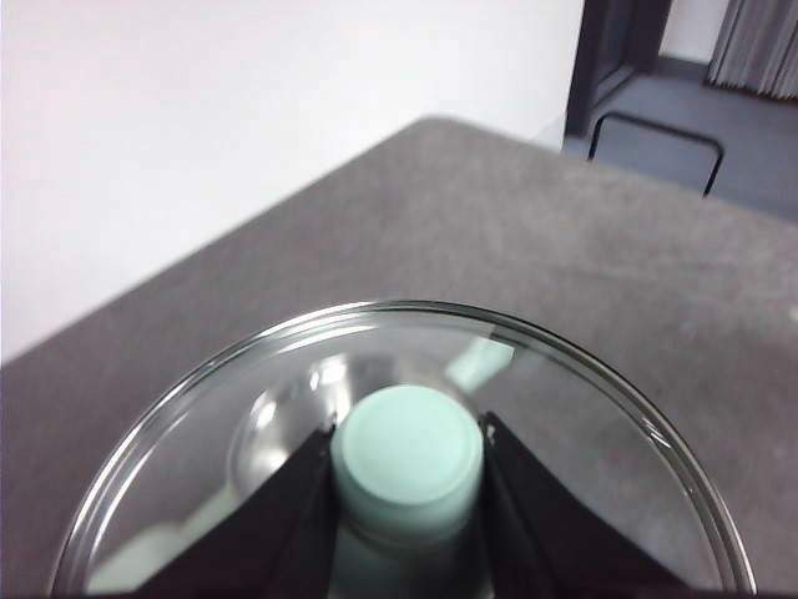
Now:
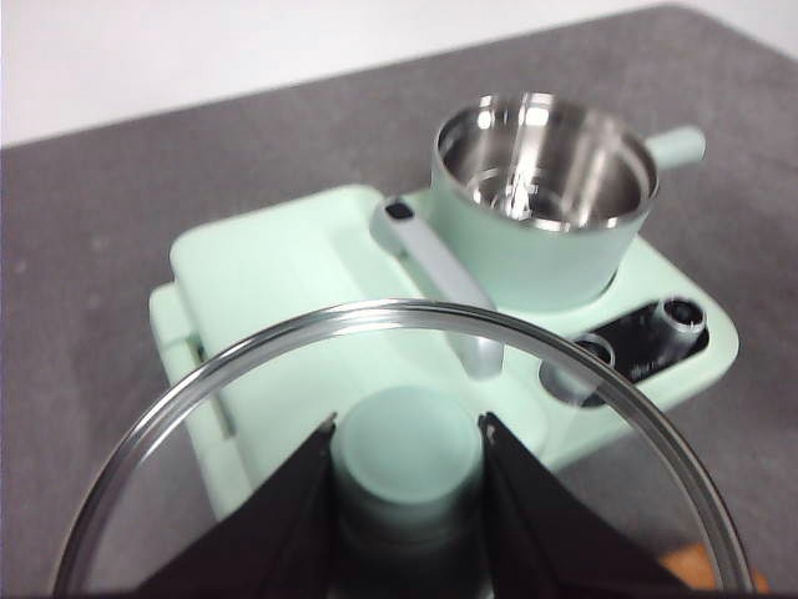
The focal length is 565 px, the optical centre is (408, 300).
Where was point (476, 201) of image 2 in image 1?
hidden
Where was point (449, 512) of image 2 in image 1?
moved
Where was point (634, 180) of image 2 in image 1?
hidden
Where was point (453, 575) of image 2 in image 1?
on the gripper
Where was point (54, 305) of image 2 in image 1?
out of view
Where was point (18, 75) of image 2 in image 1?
out of view
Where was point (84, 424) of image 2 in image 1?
out of view
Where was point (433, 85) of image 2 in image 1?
[216, 287]
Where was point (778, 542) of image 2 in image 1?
out of view
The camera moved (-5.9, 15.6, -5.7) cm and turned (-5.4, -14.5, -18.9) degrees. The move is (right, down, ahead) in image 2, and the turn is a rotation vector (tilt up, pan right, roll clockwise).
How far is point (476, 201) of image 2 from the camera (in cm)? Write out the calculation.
Same point in image 1: hidden, so can't triangulate
Depth ≈ 36.1 cm
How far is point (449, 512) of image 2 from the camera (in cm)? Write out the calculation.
Same point in image 1: it moved, so can't triangulate
Depth ≈ 10.0 cm
